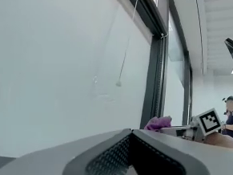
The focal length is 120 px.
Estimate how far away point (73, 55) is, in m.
0.330
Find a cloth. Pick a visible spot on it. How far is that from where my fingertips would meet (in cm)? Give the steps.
Where the fingertips would meet: pixel (139, 128), depth ≈ 11.0 cm
Cloth: pixel (157, 124), depth ≈ 39.2 cm
Ahead = object depth - fingertip depth = 39.2 - 11.0 = 28.2 cm
Right of the fingertips ≈ 8.0 cm
Down from the fingertips ≈ 12.5 cm
Total distance = √(ahead² + right² + down²) = √(28.2² + 8.0² + 12.5²) = 31.9 cm
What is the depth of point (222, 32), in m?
1.769
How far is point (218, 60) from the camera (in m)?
2.435
